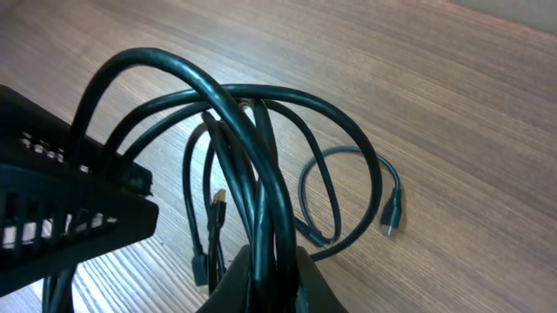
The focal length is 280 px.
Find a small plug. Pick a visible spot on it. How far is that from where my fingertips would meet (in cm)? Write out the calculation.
Where the fingertips would meet: at (275, 259), depth ≈ 9.5 cm
Small plug: at (392, 213), depth ≈ 31.1 cm
Ahead = object depth - fingertip depth = 31.1 - 9.5 = 21.6 cm
Right of the fingertips ≈ 12.9 cm
Down from the fingertips ≈ 2.9 cm
Straight-line distance = √(ahead² + right² + down²) = √(21.6² + 12.9² + 2.9²) = 25.3 cm
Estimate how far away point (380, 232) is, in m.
0.310
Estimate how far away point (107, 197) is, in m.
0.104
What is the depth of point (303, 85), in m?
0.396
